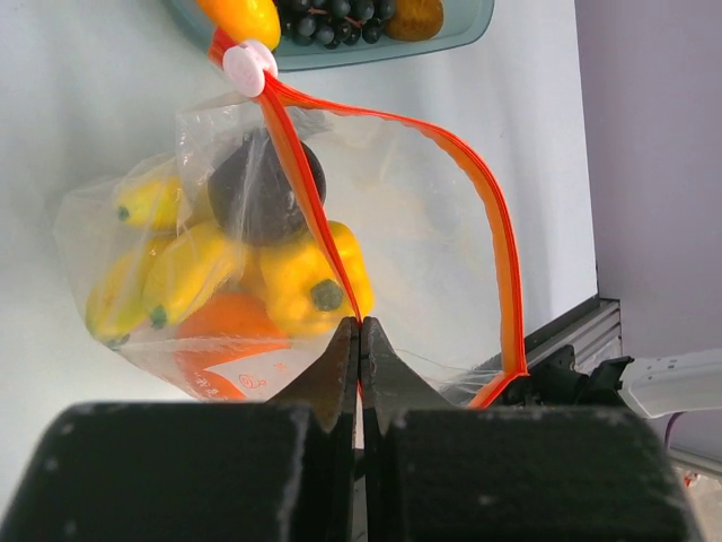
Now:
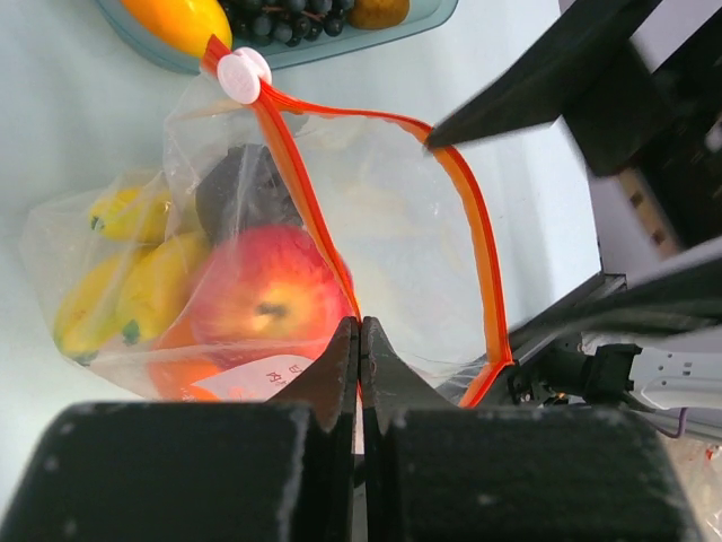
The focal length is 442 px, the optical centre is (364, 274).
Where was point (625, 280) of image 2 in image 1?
[619, 305]
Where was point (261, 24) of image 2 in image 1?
[305, 24]
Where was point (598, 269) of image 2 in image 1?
[594, 292]
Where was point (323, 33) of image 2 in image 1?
[361, 39]
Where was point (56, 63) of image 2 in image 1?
[111, 43]
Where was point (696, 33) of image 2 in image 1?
moved
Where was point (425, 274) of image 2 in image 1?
[436, 281]
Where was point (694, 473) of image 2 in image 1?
hidden
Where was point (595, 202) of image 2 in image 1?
[596, 227]
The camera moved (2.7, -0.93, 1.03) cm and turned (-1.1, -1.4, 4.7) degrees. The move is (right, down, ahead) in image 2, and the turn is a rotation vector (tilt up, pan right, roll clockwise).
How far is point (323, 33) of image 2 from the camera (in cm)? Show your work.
In image 1: (361, 39)
Lens distortion: small
Without the rotation = (361, 39) rotated by (1.1, 1.4, -4.7) degrees = (352, 29)
Shift in x = 352 − 323 = 29 px
Pixels from centre = 352 − 364 = -12 px
Depth = (focal length × move right − pixels from centre × move ahead) / shift = (442 × 2.7 − (-12) × 1.03) / 29 = (1193.4 − (-12.36)) / 29 = 1205.76 / 29 = 41.6 cm
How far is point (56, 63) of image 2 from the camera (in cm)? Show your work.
In image 1: (111, 43)
Lens distortion: small
Without the rotation = (111, 43) rotated by (1.1, 1.4, -4.7) degrees = (105, 57)
Shift in x = 105 − 56 = 49 px
Pixels from centre = 105 − 364 = -259 px
Depth = (focal length × move right − pixels from centre × move ahead) / shift = (442 × 2.7 − (-259) × 1.03) / 49 = (1193.4 − (-266.77)) / 49 = 1460.17 / 49 = 29.8 cm
